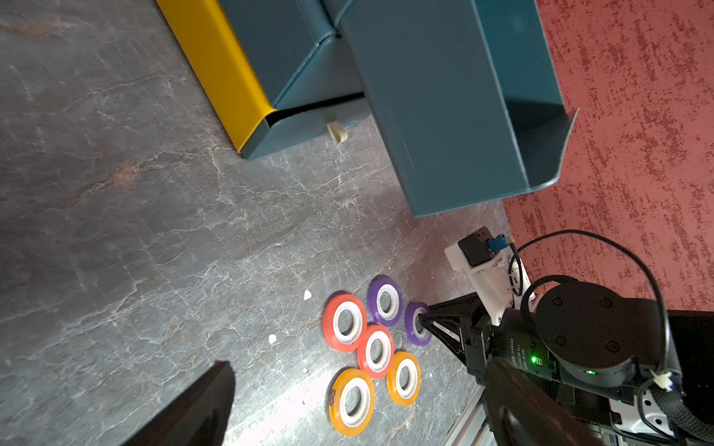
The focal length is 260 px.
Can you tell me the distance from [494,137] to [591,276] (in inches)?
28.85

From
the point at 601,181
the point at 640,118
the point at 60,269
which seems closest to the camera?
the point at 60,269

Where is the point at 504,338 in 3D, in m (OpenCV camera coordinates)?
(0.151, 0.111, 0.266)

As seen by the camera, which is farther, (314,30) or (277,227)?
(277,227)

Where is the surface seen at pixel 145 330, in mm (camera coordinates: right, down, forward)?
(-143, 68, 177)

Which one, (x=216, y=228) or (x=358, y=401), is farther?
(x=358, y=401)

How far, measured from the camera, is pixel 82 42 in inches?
7.45

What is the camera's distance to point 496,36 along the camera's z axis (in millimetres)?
234

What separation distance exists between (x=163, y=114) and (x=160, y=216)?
79 millimetres

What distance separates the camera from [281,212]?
0.857 ft

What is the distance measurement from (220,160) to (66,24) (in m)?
0.12

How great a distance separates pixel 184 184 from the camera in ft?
0.69

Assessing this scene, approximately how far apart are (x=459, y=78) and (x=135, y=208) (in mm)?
220

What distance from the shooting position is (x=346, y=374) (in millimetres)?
265

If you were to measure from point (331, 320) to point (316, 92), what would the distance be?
195 mm

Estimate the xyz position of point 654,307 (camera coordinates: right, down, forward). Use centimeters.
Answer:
(19.4, 5.2, 16.8)

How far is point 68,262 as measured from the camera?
161mm

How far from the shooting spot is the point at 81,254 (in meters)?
0.17

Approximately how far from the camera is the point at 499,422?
86mm

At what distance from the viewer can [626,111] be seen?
53.3cm

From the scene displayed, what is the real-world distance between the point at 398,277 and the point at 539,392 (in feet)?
0.92

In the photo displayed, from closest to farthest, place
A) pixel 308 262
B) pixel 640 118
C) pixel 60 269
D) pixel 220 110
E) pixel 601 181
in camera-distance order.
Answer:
pixel 60 269
pixel 220 110
pixel 308 262
pixel 640 118
pixel 601 181

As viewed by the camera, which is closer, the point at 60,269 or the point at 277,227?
the point at 60,269
